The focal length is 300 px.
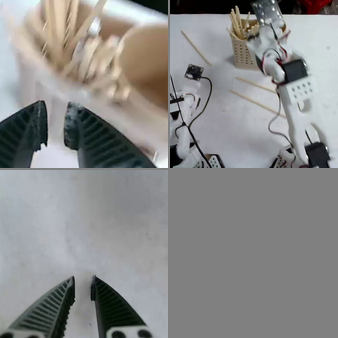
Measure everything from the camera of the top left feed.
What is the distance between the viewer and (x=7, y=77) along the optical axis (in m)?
0.373

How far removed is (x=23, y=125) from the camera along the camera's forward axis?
0.118 metres

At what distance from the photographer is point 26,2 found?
431 millimetres

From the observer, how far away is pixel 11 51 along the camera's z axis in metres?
0.390
